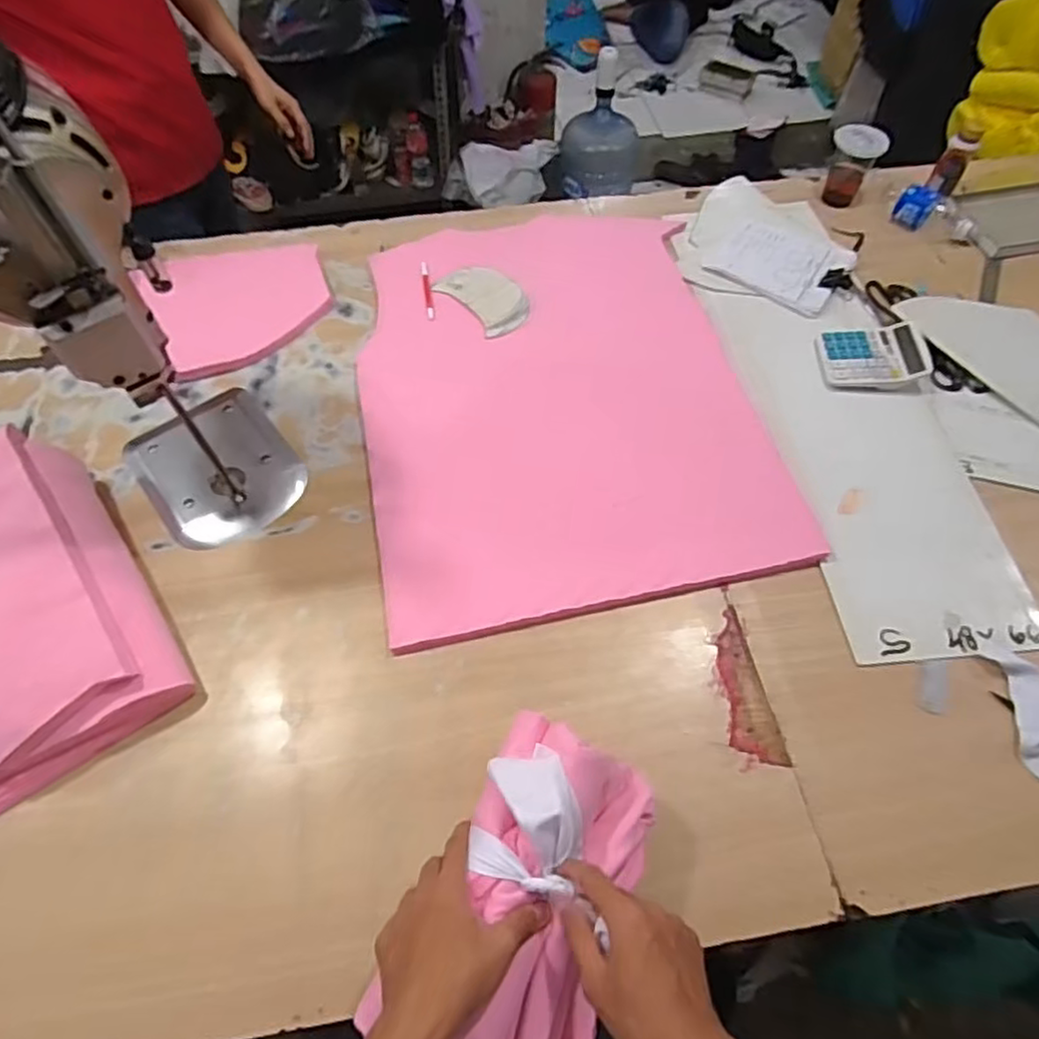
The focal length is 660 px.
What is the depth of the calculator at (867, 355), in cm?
101.4
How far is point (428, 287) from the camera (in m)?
1.103
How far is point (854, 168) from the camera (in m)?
1.208
